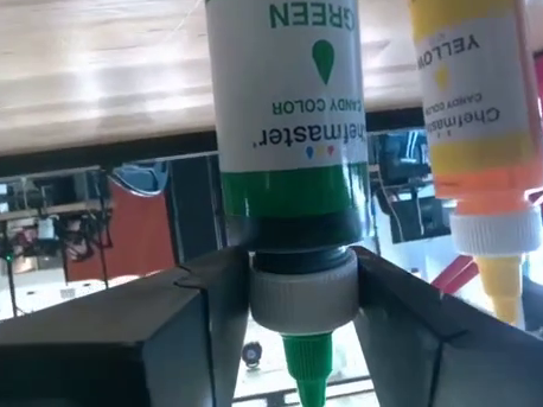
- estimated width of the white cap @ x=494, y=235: 1.3 centimeters
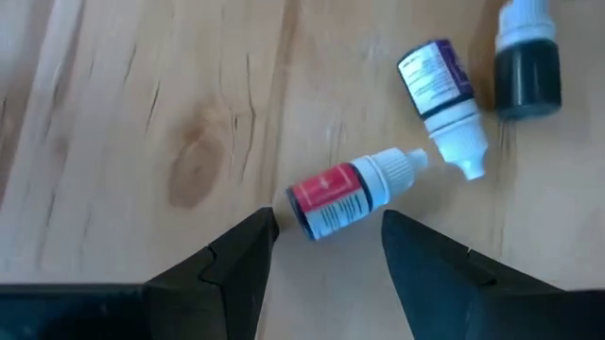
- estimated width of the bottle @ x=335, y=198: 1.6 centimeters
